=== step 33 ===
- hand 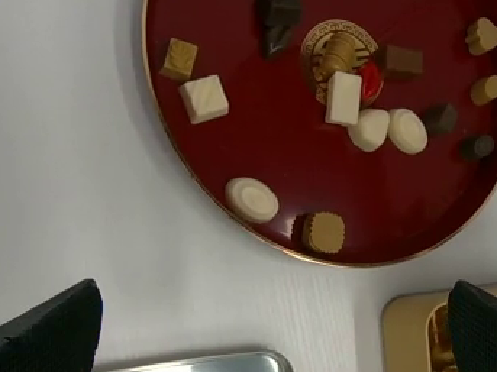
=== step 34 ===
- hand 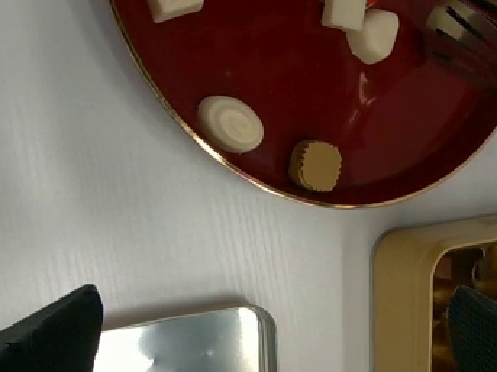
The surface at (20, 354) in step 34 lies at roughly 10.4 cm from the camera.
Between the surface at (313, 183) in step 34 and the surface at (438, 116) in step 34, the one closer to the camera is the surface at (313, 183) in step 34.
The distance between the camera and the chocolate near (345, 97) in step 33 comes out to 40.8 cm.
